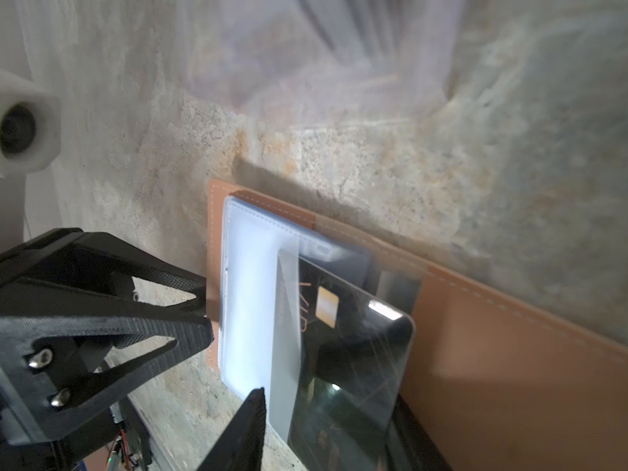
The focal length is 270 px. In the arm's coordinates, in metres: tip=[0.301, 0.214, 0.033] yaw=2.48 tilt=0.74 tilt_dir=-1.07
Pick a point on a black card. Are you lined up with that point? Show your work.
Black card: at (350, 345)
Going straight down, the gripper lands at: (319, 404)
Offset right in the image ~ 0.012 m
Offset up in the image ~ 0.024 m
Image right, in the arm's axes = (cos(yaw), sin(yaw)) = (cos(2.48), sin(2.48)) = (-0.789, 0.614)
Image up, in the arm's axes = (-sin(yaw), cos(yaw)) = (-0.614, -0.789)
Move = offset right * image right + offset up * image up = 0.012 * (-0.789, 0.614) + 0.024 * (-0.614, -0.789) = (-0.024, -0.012) m
Goal = tip + move = (0.301, 0.214) + (-0.024, -0.012) = (0.277, 0.202) m
Distance to move = sqrt((-0.024)**2 + (-0.012)**2) = 0.027 m
Lined up (within 0.02 m)? 0.027 >= 0.02, so no
